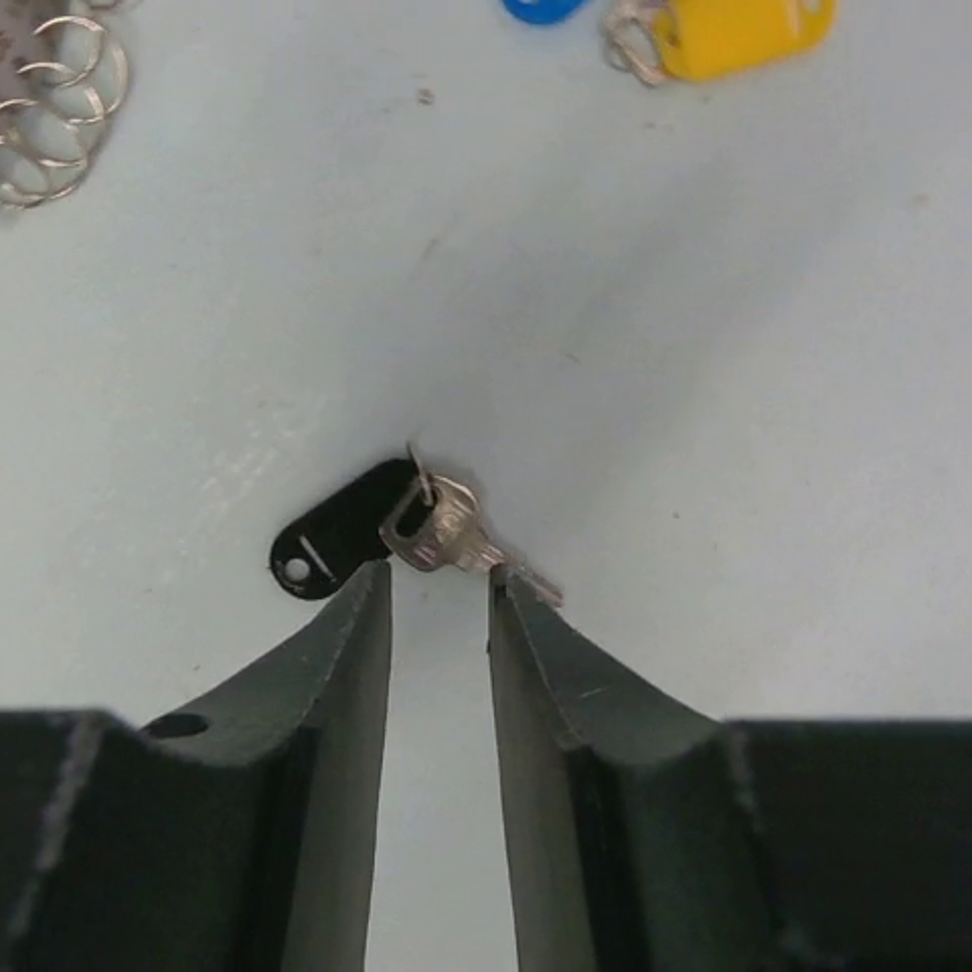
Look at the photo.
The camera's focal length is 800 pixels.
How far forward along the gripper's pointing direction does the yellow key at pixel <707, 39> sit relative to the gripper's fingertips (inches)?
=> The approach depth from the fingertips to the yellow key at pixel <707, 39> is about 4.9 in.
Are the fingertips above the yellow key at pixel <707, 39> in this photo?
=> No.
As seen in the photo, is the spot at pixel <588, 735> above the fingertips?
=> No.
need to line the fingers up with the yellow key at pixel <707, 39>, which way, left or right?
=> The yellow key at pixel <707, 39> is positioned to the gripper's right.
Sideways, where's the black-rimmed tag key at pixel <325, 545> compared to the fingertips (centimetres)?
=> The left/right displacement of the black-rimmed tag key at pixel <325, 545> relative to the tool tip is 3.0 cm left.
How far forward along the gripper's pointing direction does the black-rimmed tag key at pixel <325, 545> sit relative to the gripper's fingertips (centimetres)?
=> Depth-wise, along the approach, the black-rimmed tag key at pixel <325, 545> lies in front of the fingers by 3.7 cm.
